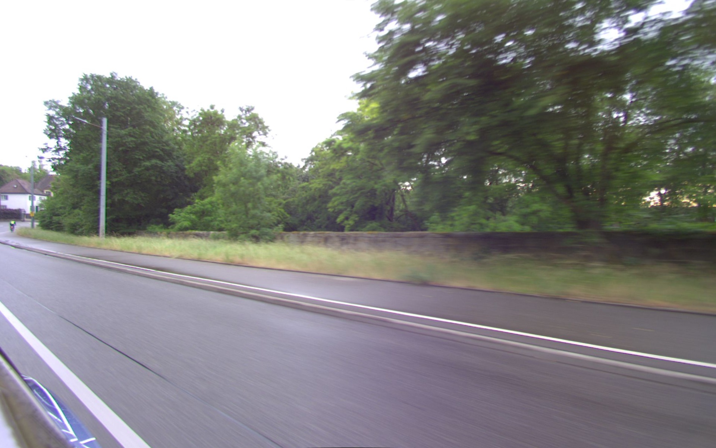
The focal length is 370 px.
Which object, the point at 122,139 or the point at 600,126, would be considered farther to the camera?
the point at 122,139

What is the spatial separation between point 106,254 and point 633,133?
24.1 m

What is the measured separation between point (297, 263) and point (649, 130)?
33.9 feet

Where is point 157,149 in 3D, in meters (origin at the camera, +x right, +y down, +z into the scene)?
(-17.52, -6.36, 33.53)

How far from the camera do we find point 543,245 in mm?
11508

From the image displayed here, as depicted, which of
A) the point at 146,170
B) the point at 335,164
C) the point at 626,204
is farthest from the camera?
the point at 146,170

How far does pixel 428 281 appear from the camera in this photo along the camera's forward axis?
834 cm

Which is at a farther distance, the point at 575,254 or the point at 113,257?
the point at 113,257

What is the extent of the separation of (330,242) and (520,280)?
10.8 metres

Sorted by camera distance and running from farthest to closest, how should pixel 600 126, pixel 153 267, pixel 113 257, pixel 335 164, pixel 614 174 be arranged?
pixel 335 164, pixel 113 257, pixel 153 267, pixel 614 174, pixel 600 126

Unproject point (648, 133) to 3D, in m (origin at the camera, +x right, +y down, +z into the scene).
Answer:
(6.23, -1.82, 7.82)

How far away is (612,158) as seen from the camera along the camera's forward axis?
34.2ft

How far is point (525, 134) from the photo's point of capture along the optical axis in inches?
342

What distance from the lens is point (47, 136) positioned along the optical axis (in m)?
31.6

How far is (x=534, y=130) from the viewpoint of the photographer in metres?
8.69

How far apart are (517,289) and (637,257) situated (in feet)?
15.6

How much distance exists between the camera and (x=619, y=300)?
6.07 metres

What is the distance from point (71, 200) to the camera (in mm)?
50646

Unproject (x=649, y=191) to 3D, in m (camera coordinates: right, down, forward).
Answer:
(7.95, -0.81, 9.96)

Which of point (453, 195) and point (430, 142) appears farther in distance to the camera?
point (453, 195)

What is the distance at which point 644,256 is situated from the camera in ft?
32.5

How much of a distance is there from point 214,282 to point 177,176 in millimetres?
29077

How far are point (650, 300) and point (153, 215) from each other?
4054cm
